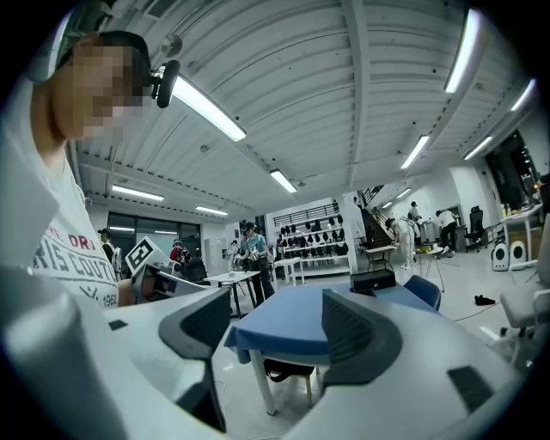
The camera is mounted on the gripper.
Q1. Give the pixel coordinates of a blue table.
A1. (296, 319)

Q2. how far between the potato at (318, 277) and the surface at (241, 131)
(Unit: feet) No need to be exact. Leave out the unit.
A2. no potato in this image

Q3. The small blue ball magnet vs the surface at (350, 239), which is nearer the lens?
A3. can't see any small blue ball magnet

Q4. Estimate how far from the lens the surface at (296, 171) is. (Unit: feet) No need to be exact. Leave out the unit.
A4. 10

